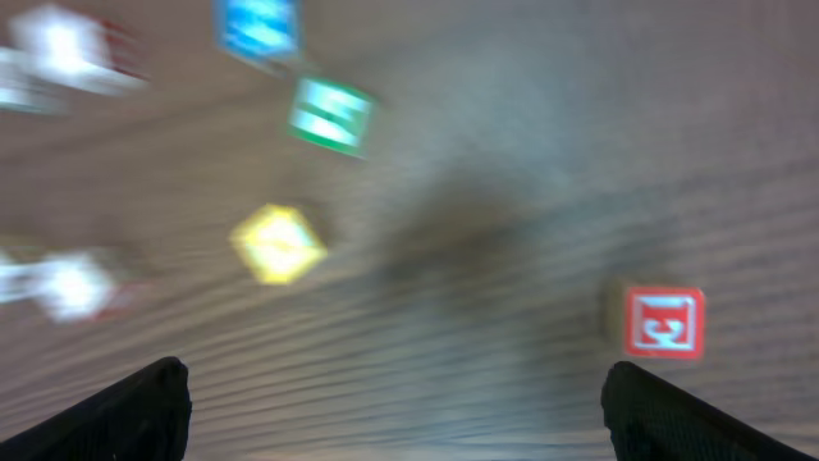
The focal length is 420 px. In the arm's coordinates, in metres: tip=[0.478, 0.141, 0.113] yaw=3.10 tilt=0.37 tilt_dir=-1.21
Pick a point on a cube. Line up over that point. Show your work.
Cube: pixel (277, 243)
Spot straight below the gripper: (442, 276)
Error right in the picture ≈ -0.076 m
Error up in the picture ≈ 0.019 m
Picture right, in the arm's axes = (cos(yaw), sin(yaw)) = (cos(3.10), sin(3.10)) = (-0.999, 0.042)
Picture up, in the arm's axes = (-sin(yaw), cos(yaw)) = (-0.042, -0.999)
Move = error right · picture right + error up · picture up = -0.076 · (-0.999, 0.042) + 0.019 · (-0.042, -0.999) = (0.075, -0.022) m
Target = tip + move = (0.478, 0.141) + (0.075, -0.022) = (0.553, 0.119) m
Distance to move = √(0.075² + (-0.022)²) = 0.078 m
Already lined up (within 0.02 m)? 0.078 ≥ 0.02, so no
